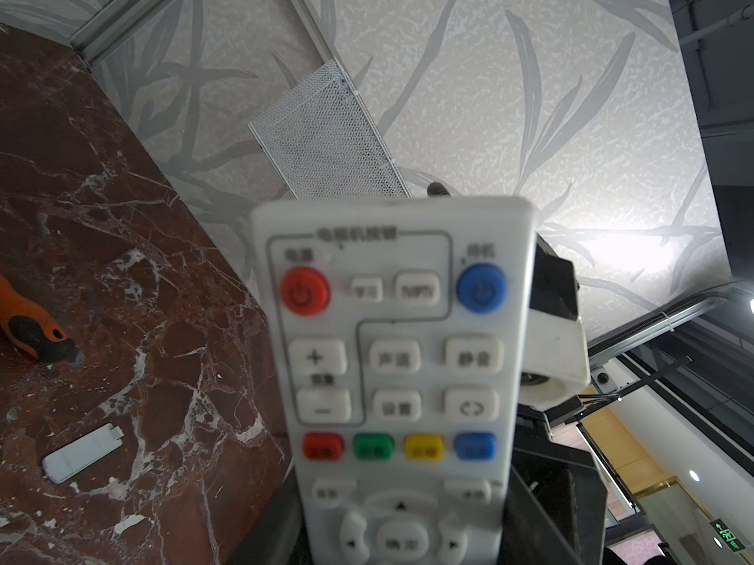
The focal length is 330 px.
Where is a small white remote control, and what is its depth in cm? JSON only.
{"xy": [395, 284], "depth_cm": 5.6}
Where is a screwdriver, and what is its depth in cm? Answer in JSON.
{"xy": [34, 331], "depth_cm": 29.8}
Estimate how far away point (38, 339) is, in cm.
29.9
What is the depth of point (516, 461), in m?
0.15
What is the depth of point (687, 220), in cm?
70.8
